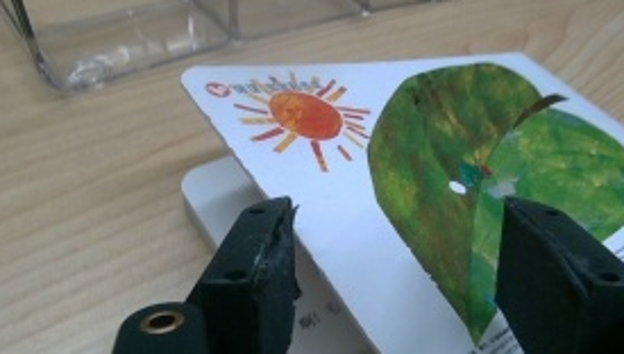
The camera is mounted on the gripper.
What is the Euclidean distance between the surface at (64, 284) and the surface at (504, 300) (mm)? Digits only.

123

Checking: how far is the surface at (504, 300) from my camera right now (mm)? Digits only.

94

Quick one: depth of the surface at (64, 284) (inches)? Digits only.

5.8

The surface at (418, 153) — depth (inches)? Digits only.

6.4

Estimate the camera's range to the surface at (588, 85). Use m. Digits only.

0.260

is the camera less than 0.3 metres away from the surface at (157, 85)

Yep

